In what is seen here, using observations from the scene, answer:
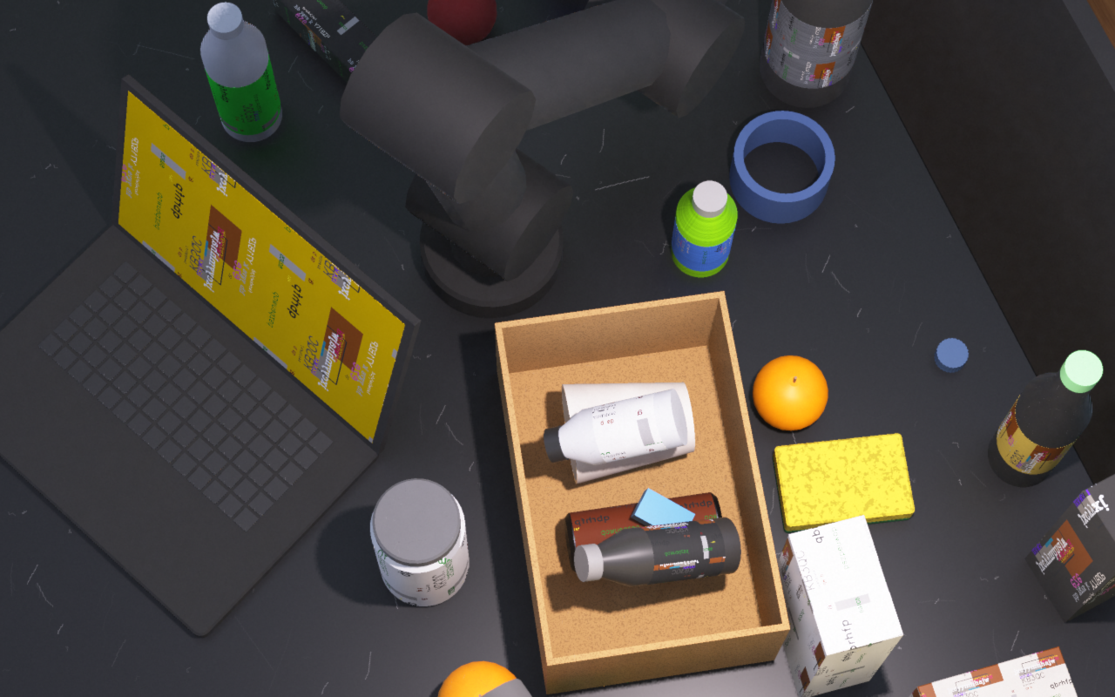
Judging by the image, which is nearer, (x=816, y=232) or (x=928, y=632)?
(x=928, y=632)

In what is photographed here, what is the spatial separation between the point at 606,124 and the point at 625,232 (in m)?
0.113

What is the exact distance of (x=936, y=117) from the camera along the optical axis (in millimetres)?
2272

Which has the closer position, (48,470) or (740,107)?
(48,470)

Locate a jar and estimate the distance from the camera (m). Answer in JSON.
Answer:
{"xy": [420, 542], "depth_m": 1.710}

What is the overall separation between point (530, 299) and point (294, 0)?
0.375 m

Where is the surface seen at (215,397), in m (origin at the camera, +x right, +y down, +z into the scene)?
(-0.307, 0.044, 1.889)

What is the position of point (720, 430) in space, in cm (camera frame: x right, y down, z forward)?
(14.7, 7.4, 189.3)

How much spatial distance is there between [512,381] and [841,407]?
0.299m

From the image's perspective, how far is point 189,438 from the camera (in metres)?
1.875

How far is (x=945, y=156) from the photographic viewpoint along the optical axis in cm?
229.1

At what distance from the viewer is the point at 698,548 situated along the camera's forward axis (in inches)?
68.55

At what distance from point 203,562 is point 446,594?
21.6cm

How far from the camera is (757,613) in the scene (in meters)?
1.835

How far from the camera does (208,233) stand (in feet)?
6.032

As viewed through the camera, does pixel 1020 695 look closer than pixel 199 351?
Yes

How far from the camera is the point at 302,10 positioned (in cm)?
199.8

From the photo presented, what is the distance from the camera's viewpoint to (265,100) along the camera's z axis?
76.10 inches

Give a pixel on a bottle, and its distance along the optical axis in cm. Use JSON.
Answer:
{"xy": [662, 553], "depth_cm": 172.8}
